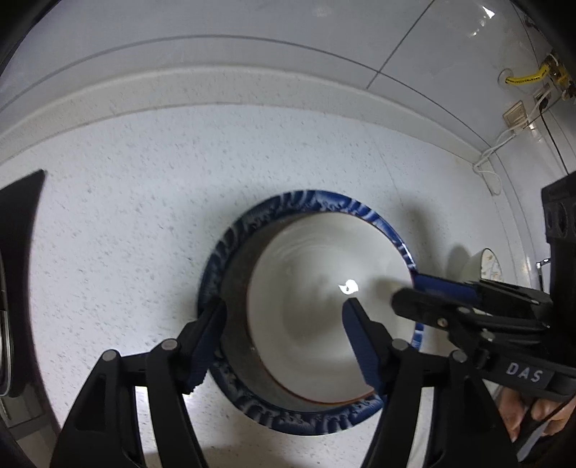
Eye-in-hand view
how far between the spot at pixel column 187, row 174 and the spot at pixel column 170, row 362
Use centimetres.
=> distance from the spot at pixel column 187, row 174 to the spot at pixel column 170, row 362 is roughly 15.4 cm
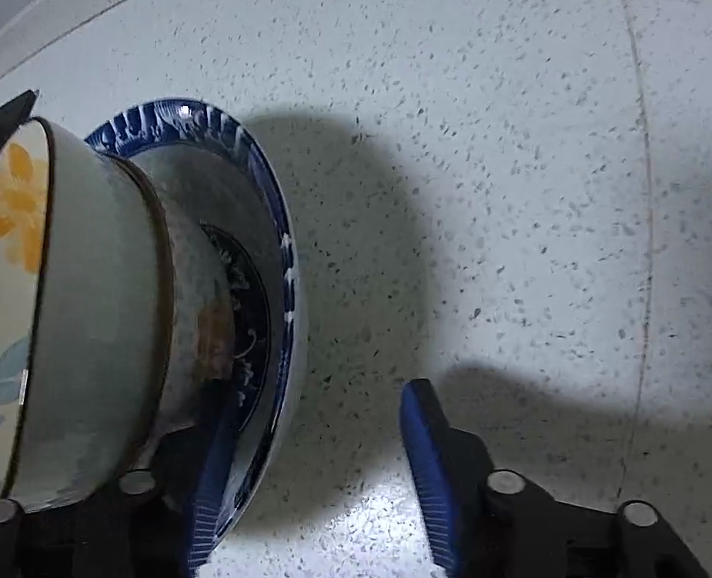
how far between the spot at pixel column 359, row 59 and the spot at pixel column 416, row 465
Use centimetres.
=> distance from the spot at pixel column 359, row 59 to the spot at pixel column 416, row 465 is roughly 16.0 cm
